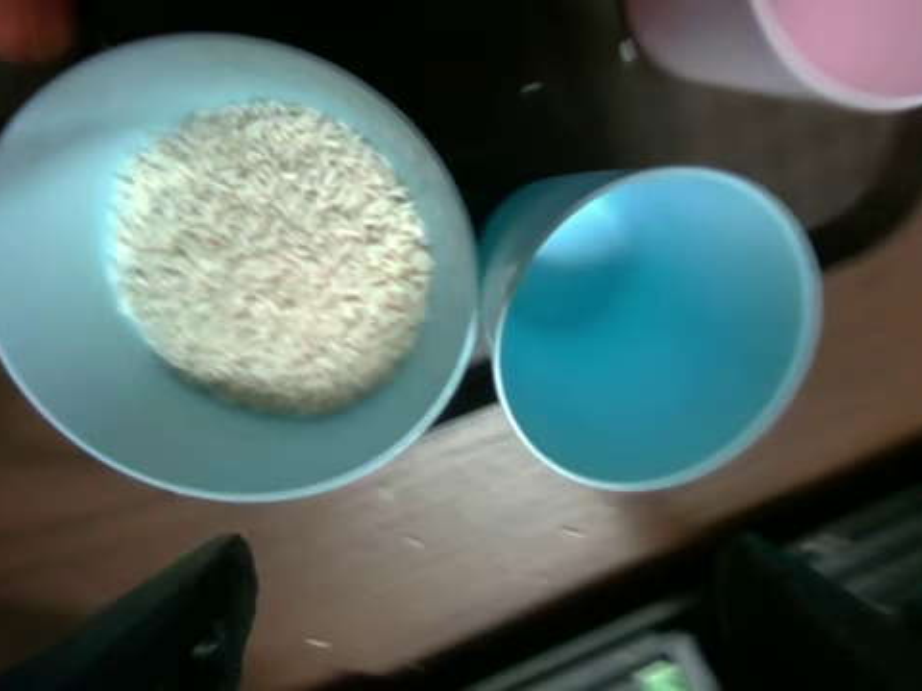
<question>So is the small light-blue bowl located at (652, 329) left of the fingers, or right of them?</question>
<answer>right</answer>
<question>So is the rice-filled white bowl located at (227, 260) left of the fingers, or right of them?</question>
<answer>left</answer>
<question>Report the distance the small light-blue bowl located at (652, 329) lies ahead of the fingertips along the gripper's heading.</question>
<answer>10.9 centimetres</answer>
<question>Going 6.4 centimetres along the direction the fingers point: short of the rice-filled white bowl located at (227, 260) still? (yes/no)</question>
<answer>yes</answer>
